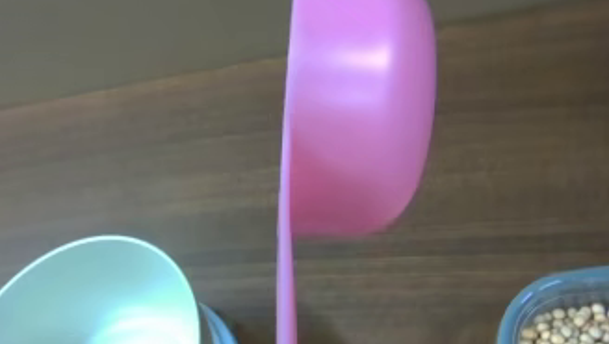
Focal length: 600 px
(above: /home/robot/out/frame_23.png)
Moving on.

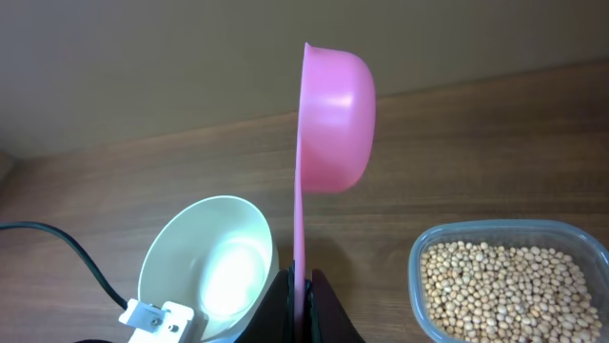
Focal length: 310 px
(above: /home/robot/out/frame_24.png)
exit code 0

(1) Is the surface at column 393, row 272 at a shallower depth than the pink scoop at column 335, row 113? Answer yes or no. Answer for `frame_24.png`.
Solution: No
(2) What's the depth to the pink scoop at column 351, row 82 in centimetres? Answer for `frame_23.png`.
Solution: About 10.9 centimeters
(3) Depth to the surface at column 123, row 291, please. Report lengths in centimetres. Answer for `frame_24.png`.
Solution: About 48.2 centimeters
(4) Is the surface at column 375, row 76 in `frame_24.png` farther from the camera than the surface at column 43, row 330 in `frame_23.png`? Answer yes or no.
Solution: Yes
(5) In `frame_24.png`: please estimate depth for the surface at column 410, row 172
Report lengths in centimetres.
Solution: About 44.4 centimeters
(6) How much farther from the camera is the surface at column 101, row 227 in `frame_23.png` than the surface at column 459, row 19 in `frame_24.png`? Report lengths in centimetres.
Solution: 10.5 centimeters
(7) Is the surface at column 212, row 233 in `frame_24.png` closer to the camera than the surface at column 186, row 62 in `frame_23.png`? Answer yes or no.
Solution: Yes
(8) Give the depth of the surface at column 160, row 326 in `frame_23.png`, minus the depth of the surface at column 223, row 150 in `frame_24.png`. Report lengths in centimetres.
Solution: -20.0 centimeters
